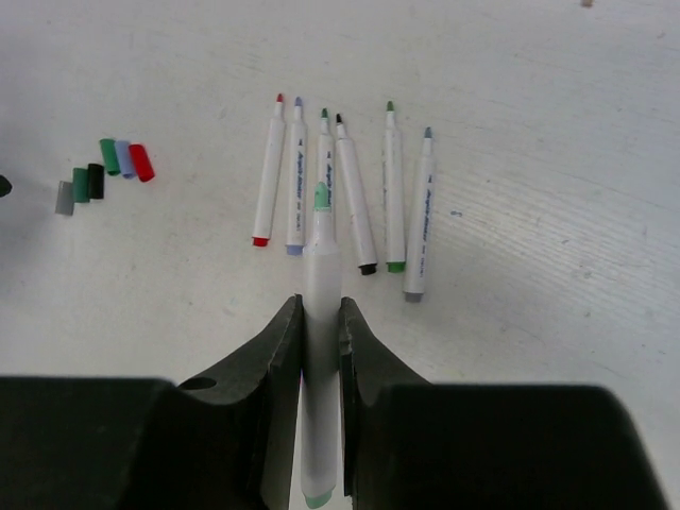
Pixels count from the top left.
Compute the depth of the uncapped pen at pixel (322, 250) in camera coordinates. 14.0 cm
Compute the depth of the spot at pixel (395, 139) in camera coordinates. 27.1 cm
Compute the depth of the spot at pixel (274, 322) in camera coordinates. 11.8 cm
